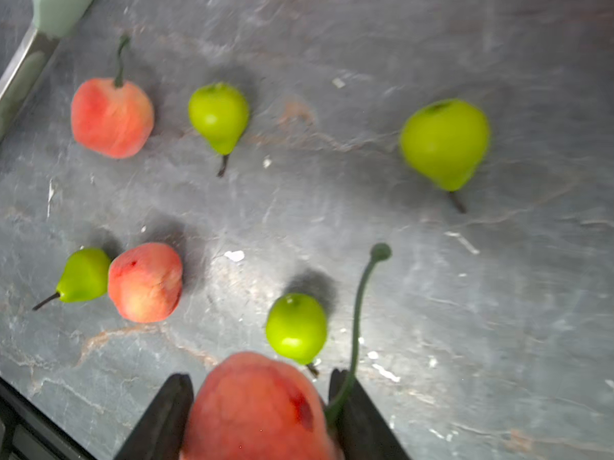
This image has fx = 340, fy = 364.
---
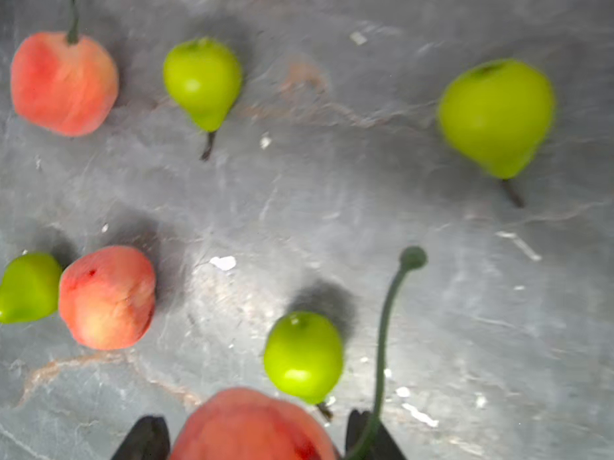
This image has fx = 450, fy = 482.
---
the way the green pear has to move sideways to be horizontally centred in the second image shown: right.
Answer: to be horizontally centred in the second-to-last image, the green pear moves right.
